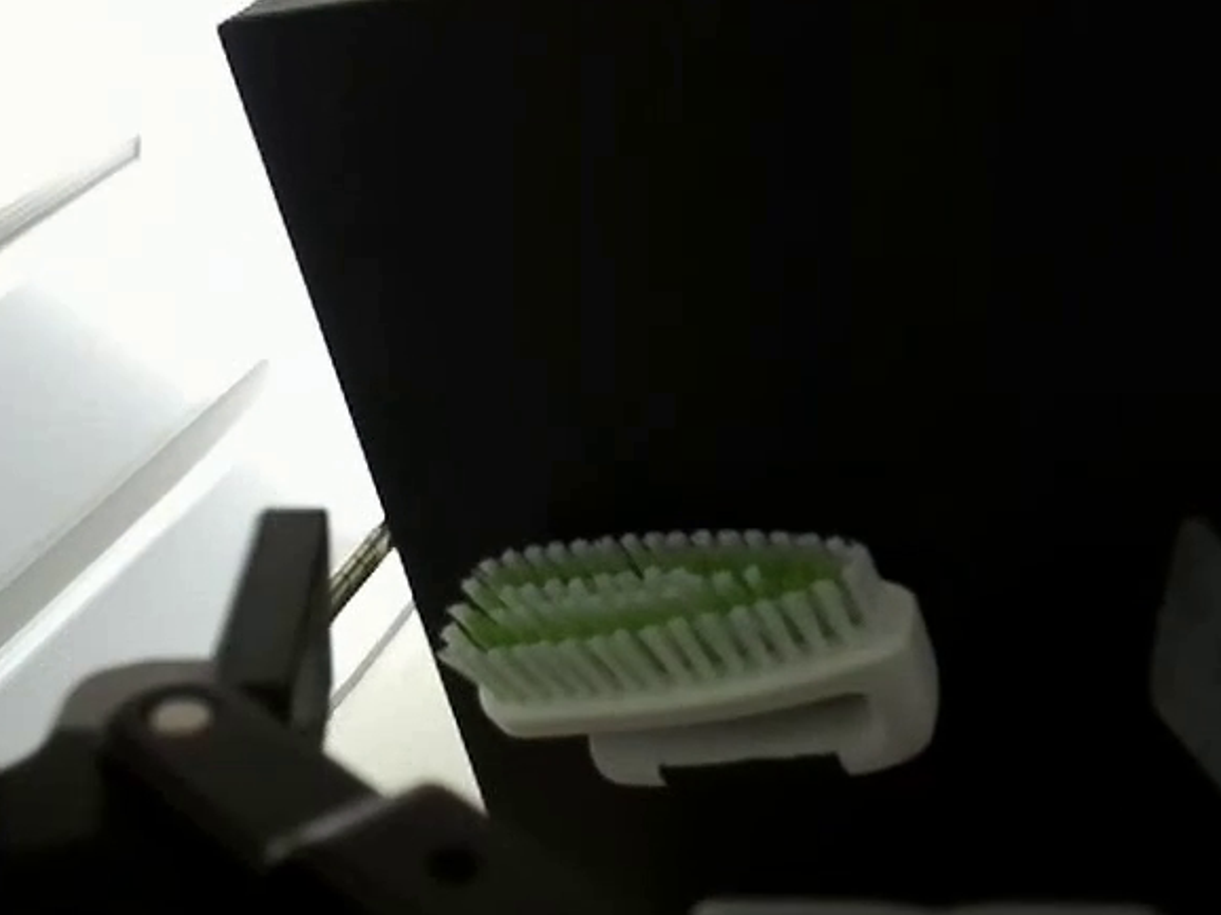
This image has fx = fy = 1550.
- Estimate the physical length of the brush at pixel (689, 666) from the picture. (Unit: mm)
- 103 mm
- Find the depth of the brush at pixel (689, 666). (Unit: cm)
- 32.8 cm
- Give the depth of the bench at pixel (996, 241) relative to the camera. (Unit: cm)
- 27.8 cm
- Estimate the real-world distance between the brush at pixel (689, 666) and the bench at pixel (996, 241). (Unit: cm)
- 10.9 cm
